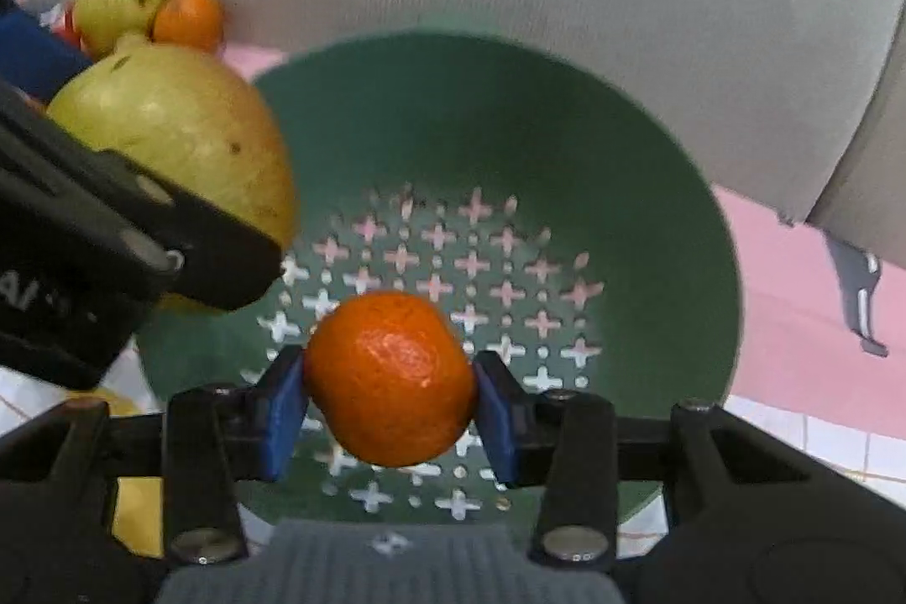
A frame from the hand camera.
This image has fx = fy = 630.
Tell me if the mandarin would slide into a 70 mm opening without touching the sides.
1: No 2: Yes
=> 2: Yes
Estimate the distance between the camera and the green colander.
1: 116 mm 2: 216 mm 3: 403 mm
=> 2: 216 mm
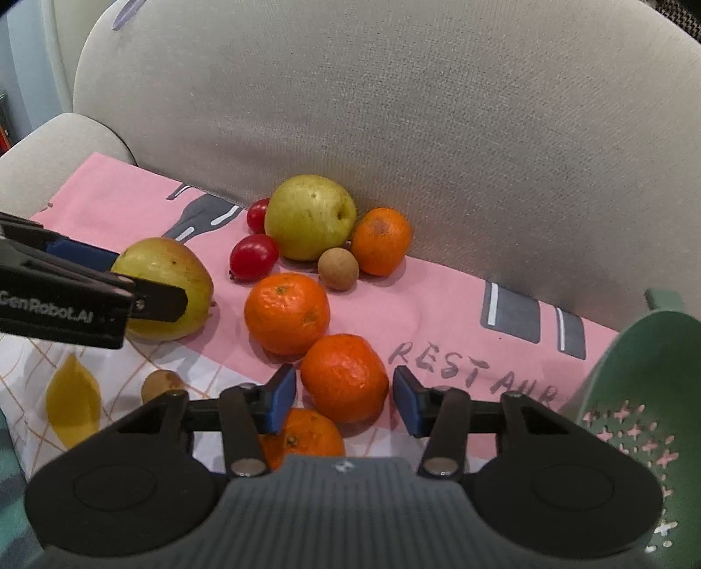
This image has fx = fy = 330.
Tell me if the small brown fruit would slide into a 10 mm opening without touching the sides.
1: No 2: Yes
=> 1: No
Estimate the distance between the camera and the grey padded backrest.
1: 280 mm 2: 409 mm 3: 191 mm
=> 3: 191 mm
